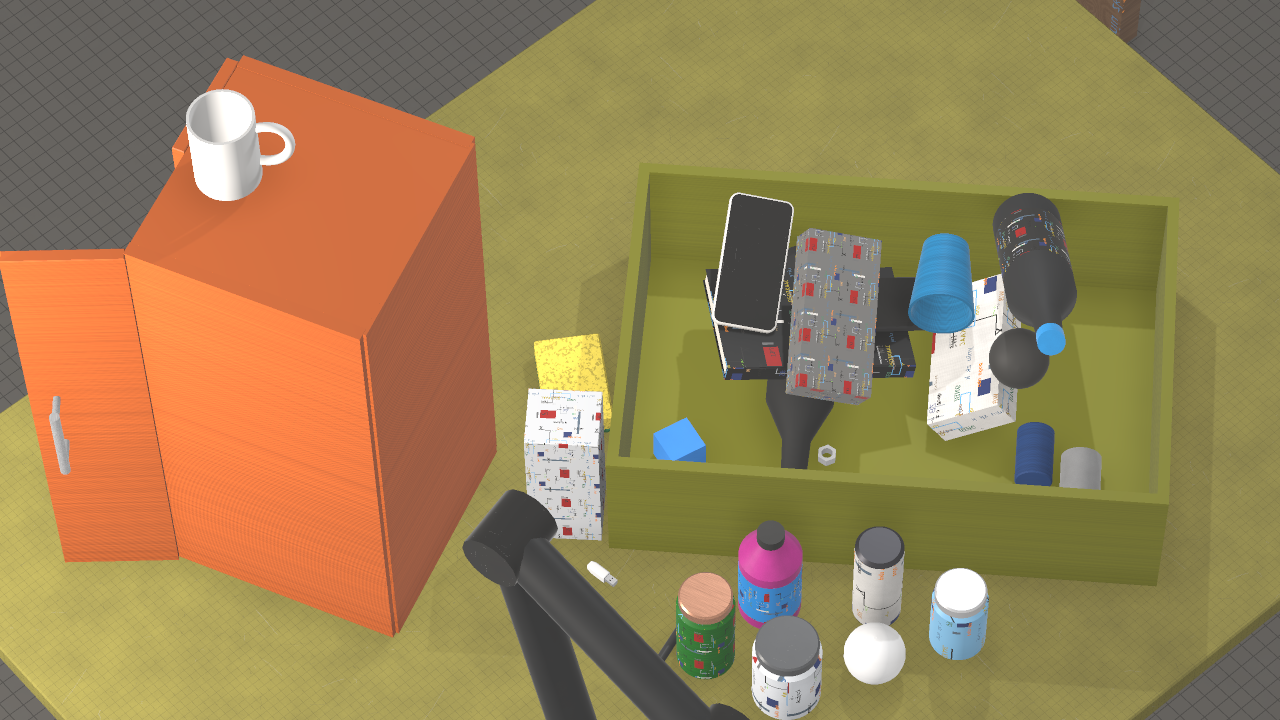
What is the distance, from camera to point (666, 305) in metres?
5.421

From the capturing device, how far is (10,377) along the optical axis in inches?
255.79

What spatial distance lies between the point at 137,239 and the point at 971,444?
3.433 ft

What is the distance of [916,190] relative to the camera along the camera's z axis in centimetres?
530.2

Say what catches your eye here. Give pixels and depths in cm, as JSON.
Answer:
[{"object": "mug", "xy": [229, 144], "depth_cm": 472.0}, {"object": "plug", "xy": [601, 573], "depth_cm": 521.7}]

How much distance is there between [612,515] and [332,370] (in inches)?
20.67

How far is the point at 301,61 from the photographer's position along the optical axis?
678.7 centimetres

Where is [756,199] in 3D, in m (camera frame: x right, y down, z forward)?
(0.129, -0.177, 5.280)

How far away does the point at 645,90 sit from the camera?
559.2cm

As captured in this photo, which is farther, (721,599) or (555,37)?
(555,37)

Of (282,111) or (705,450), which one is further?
(705,450)

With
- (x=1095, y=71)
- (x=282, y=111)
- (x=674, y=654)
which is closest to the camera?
(x=282, y=111)

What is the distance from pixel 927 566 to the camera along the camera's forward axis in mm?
5221

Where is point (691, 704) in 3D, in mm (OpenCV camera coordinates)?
(48, 324, 4497)

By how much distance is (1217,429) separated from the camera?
532.3 cm

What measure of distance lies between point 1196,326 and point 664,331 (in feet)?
1.972

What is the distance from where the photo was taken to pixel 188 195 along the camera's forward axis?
4802mm

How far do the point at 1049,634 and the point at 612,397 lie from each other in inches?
22.33
